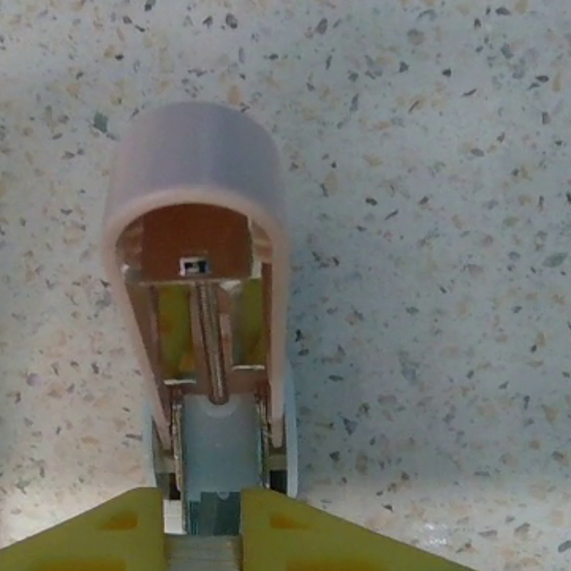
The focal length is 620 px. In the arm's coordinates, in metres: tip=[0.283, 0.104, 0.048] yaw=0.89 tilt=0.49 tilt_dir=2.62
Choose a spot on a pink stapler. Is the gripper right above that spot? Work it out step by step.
Pink stapler: pixel (193, 211)
Where the gripper would land: (210, 496)
Offset right in the picture ≈ 0.000 m
Offset up in the picture ≈ 0.044 m
Picture right, in the arm's axes = (cos(yaw), sin(yaw)) = (cos(0.89), sin(0.89)) = (0.629, 0.777)
Picture up, in the arm's axes = (-sin(yaw), cos(yaw)) = (-0.777, 0.629)
Move = offset right · picture right + offset up · picture up = 0.000 · (0.629, 0.777) + 0.044 · (-0.777, 0.629) = (-0.034, 0.028) m
Target = tip + move = (0.283, 0.104) + (-0.034, 0.028) = (0.249, 0.132) m
Distance to move = √((-0.034)² + 0.028²) = 0.044 m
Lined up (within 0.02 m)? 0.044 ≥ 0.02, so no
